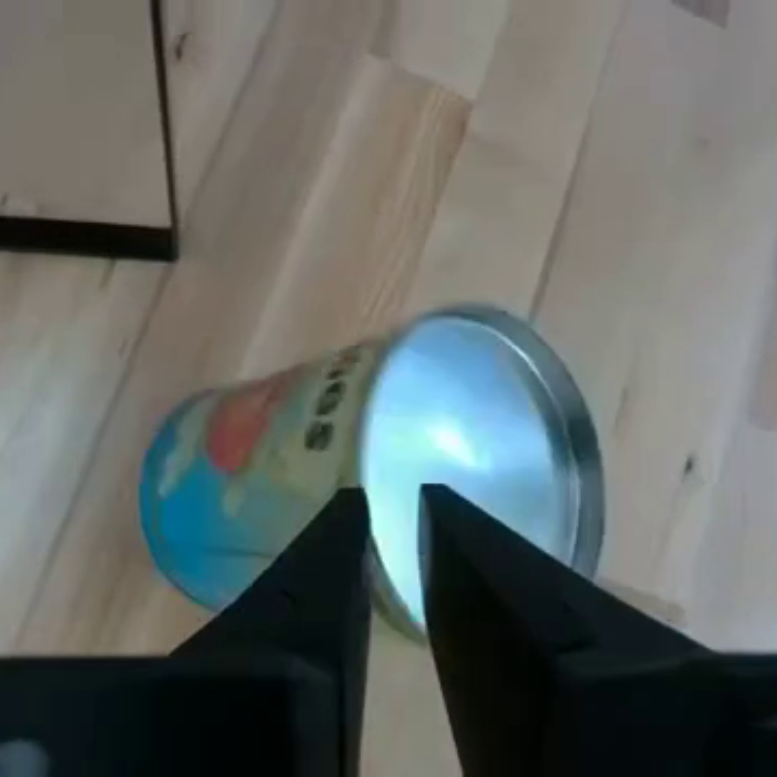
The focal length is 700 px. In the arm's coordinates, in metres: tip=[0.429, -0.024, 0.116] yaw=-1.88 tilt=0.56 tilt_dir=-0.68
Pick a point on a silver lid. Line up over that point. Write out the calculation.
Silver lid: pixel (478, 428)
Spot straight below the gripper: (279, 515)
Error right in the image ≈ 0.018 m
Error up in the image ≈ 0.015 m
Image right, in the arm's axes = (cos(yaw), sin(yaw)) = (cos(-1.88), sin(-1.88)) = (-0.304, -0.953)
Image up, in the arm's axes = (-sin(yaw), cos(yaw)) = (0.953, -0.304)
Move = error right × image right + error up × image up = 0.018 × (-0.304, -0.953) + 0.015 × (0.953, -0.304) = (0.009, -0.022) m
Target = tip + move = (0.429, -0.024) + (0.009, -0.022) = (0.438, -0.046) m
Length of the move = √(0.009² + (-0.022)²) = 0.024 m
Lined up to begin with (within 0.02 m)? 0.024 ≥ 0.02, so no
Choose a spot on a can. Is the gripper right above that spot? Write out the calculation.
Can: pixel (443, 402)
Spot straight below the gripper: (279, 515)
Error right in the image ≈ 0.011 m
Error up in the image ≈ 0.020 m
Image right, in the arm's axes = (cos(yaw), sin(yaw)) = (cos(-1.88), sin(-1.88)) = (-0.304, -0.953)
Image up, in the arm's axes = (-sin(yaw), cos(yaw)) = (0.953, -0.304)
Move = error right × image right + error up × image up = 0.011 × (-0.304, -0.953) + 0.020 × (0.953, -0.304) = (0.016, -0.017) m
Target = tip + move = (0.429, -0.024) + (0.016, -0.017) = (0.445, -0.041) m
Length of the move = √(0.016² + (-0.017)²) = 0.023 m
Lined up (within 0.02 m)? 0.023 ≥ 0.02, so no
